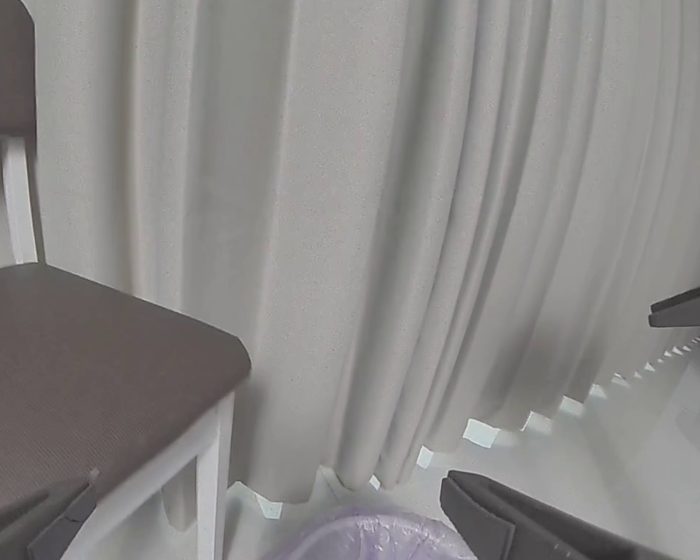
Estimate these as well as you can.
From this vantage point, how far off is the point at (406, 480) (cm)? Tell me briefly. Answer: The point at (406, 480) lies at roughly 73.3 centimeters from the camera.
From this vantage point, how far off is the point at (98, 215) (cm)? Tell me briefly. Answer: The point at (98, 215) lies at roughly 38.6 centimeters from the camera.
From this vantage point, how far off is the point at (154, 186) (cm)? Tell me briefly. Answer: The point at (154, 186) lies at roughly 36.3 centimeters from the camera.
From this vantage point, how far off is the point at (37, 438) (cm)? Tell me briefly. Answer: The point at (37, 438) lies at roughly 15.8 centimeters from the camera.
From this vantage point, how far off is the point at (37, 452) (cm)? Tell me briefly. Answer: The point at (37, 452) lies at roughly 15.0 centimeters from the camera.
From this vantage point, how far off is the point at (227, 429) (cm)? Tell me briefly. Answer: The point at (227, 429) lies at roughly 33.9 centimeters from the camera.
